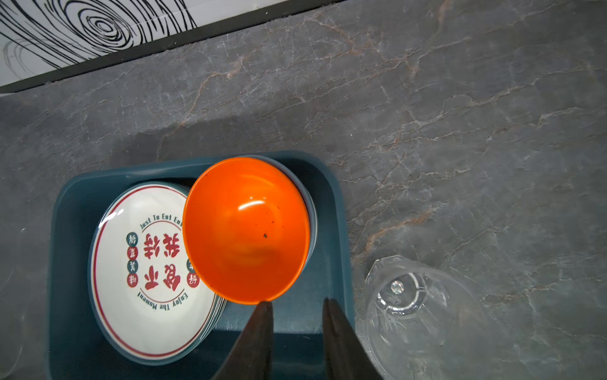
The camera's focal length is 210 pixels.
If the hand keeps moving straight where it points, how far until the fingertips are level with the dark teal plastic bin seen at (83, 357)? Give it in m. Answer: 0.091 m
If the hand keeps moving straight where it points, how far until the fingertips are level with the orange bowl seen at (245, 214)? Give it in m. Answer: 0.111 m
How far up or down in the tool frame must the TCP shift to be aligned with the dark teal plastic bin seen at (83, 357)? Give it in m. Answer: down 0.212 m
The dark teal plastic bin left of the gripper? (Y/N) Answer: Y
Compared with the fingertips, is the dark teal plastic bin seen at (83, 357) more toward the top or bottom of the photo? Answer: bottom
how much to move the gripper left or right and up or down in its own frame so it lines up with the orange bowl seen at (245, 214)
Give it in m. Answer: left 0.047 m, down 0.026 m
